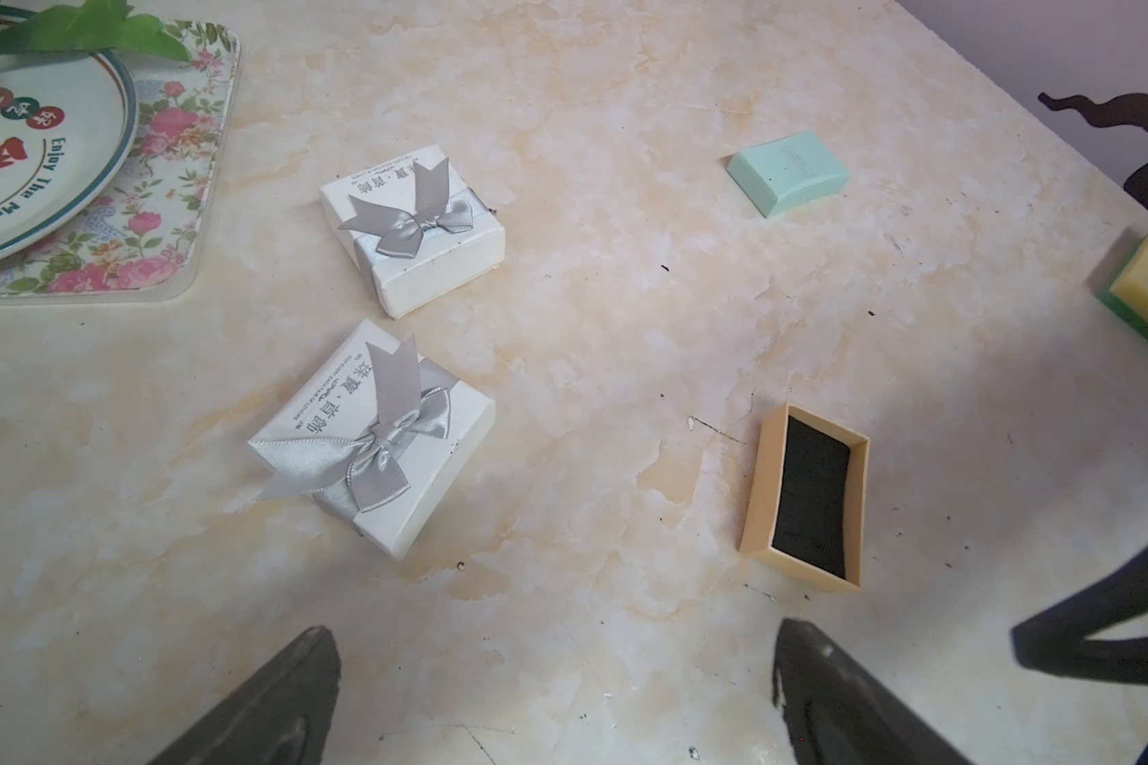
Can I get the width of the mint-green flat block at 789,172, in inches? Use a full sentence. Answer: Edge to edge, the mint-green flat block at 789,172 spans 2.0 in.
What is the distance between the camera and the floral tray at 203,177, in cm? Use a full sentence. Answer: The z-distance from the camera to the floral tray at 203,177 is 27.9 cm.
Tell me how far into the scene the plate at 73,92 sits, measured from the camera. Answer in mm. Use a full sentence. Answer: The z-distance from the camera to the plate at 73,92 is 274 mm.
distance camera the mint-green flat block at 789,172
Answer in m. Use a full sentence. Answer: Seen from the camera, the mint-green flat block at 789,172 lies at a depth of 0.342 m.
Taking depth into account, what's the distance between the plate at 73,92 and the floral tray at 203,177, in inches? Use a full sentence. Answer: As the crow flies, the plate at 73,92 to the floral tray at 203,177 is 3.4 in.
